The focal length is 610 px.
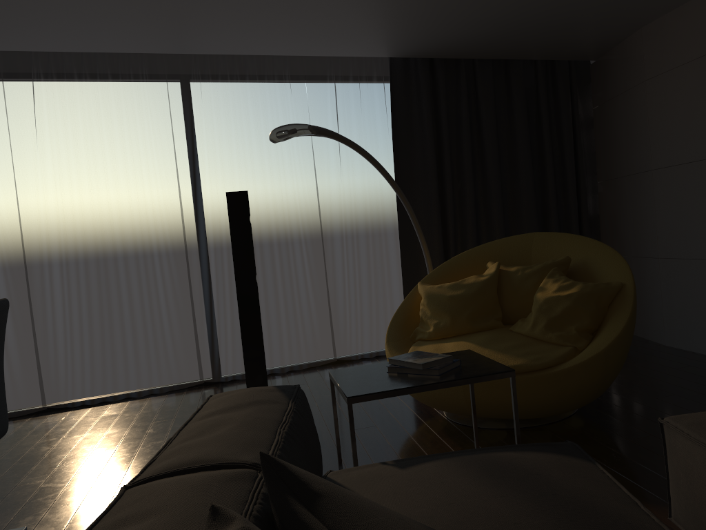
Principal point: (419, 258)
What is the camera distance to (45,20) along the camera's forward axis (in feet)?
11.6

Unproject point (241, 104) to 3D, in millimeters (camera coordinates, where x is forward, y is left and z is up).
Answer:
(4959, 1455, 1261)

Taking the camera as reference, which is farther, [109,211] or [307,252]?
[307,252]

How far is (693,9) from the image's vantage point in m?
4.18

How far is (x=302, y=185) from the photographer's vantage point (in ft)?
16.8

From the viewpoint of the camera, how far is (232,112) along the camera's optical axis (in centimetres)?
493

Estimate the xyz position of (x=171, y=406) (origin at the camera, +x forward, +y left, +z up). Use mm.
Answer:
(4327, 1773, -1054)

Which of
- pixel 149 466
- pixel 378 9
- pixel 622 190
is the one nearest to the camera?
pixel 149 466

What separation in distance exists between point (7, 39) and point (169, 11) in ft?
3.67

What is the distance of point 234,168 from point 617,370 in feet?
11.0

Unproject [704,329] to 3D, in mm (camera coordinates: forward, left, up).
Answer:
(4393, -2061, -511)

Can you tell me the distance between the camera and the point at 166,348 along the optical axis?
478cm

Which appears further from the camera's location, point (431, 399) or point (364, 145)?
point (364, 145)

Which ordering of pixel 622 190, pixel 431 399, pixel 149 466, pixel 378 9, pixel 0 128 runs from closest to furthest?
pixel 149 466 → pixel 431 399 → pixel 378 9 → pixel 0 128 → pixel 622 190

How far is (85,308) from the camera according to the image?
14.9 ft

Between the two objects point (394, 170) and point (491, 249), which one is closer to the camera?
point (491, 249)

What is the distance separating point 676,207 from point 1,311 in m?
4.21

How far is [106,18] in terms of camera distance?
3582mm

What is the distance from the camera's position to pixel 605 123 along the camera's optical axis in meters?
5.51

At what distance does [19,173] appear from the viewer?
4385mm

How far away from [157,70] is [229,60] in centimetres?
56

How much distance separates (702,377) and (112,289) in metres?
4.23

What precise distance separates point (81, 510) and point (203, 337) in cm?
228
